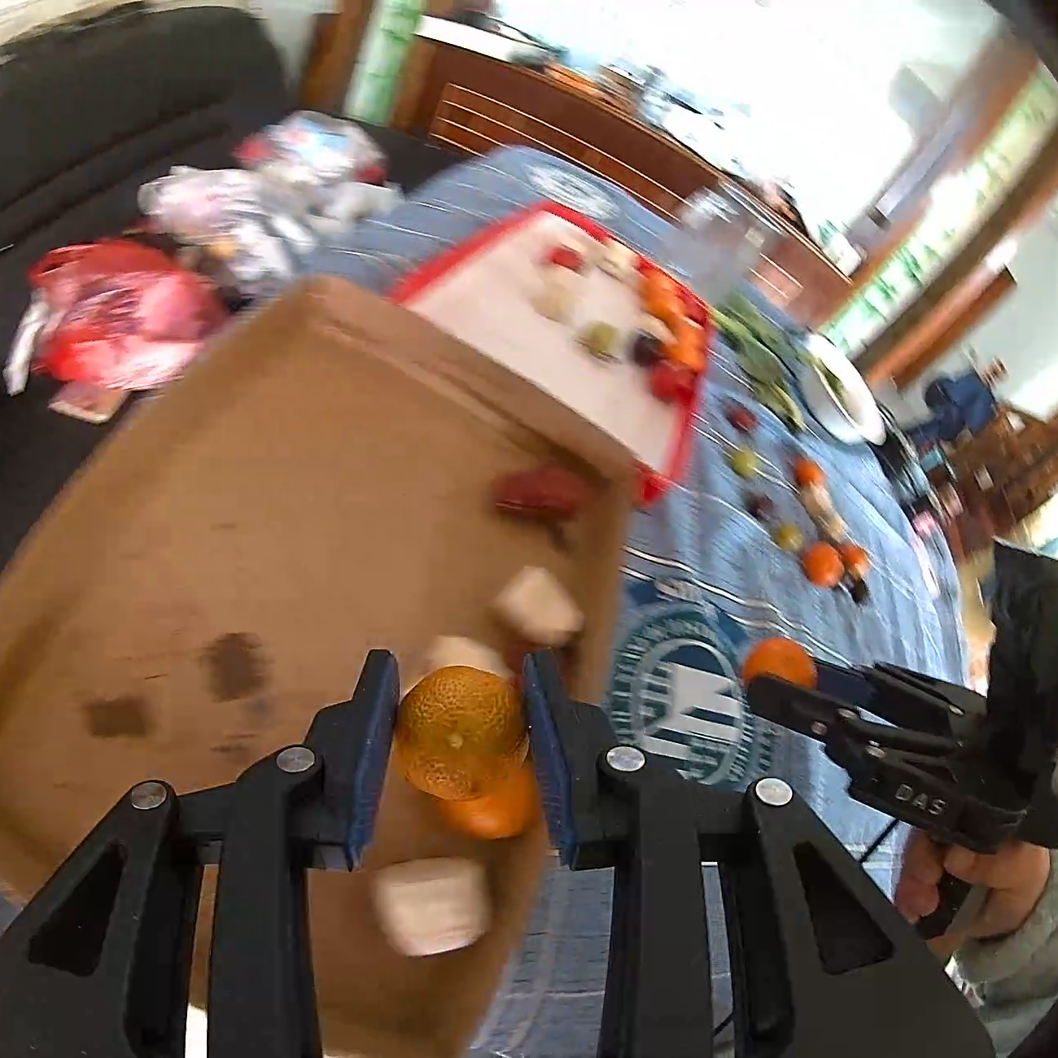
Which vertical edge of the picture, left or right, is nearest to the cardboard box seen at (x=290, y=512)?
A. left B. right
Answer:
A
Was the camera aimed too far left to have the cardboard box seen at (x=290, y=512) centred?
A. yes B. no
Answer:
B
